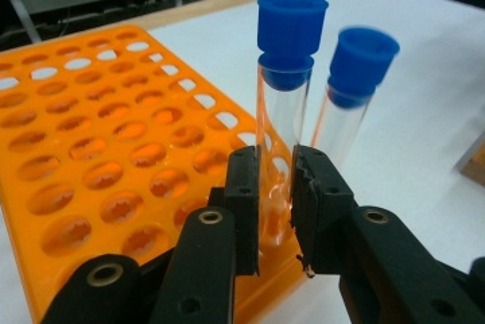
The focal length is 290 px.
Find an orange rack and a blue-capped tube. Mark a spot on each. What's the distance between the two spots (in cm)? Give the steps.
Orange rack: pixel (113, 131), depth ~ 15.8 cm
Blue-capped tube: pixel (368, 49), depth ~ 7.7 cm
Gap in the image plane ~ 10.5 cm
Depth gap = 15.8 - 7.7 = 8.1 cm
Distance = sqrt(gap in the image plane**2 + depth gap**2) = sqrt(10.5**2 + 8.1**2) = 13.3 cm
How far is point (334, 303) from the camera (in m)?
0.15
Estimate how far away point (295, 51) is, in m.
0.06
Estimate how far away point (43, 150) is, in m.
0.15
